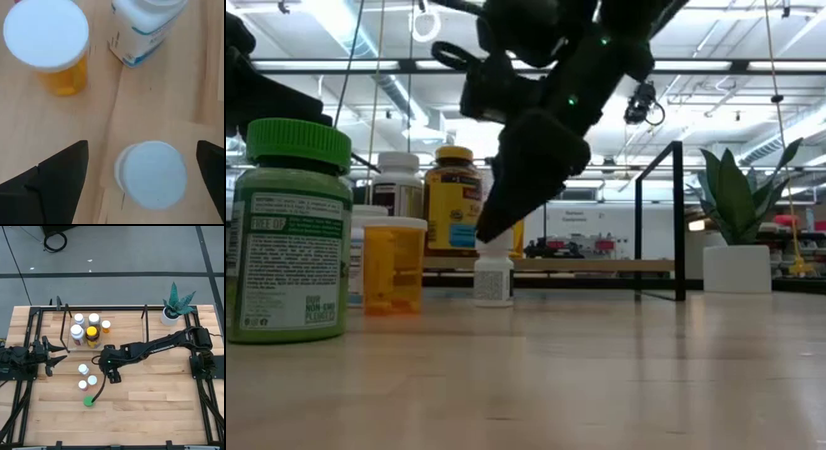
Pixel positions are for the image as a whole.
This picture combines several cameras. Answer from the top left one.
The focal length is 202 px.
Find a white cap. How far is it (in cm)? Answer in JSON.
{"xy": [53, 46], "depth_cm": 10.7}
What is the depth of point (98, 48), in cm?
18.3
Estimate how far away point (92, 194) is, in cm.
15.7
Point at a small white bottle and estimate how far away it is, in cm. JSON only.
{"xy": [153, 173], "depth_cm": 9.9}
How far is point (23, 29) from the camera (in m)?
0.10
